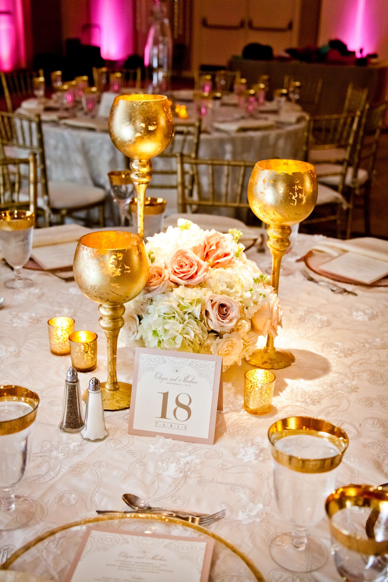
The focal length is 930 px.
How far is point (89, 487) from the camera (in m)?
1.200
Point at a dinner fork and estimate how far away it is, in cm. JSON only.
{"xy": [184, 517], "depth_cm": 114.0}
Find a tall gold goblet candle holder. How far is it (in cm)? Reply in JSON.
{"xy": [279, 212], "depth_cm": 142.6}
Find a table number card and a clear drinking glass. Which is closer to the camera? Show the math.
Table number card: pixel (175, 395), depth: about 131.3 cm
Clear drinking glass: pixel (303, 486), depth: about 105.5 cm
Depths: 105.5 < 131.3
Closer: clear drinking glass
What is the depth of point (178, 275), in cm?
139.7
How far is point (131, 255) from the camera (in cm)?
127.4
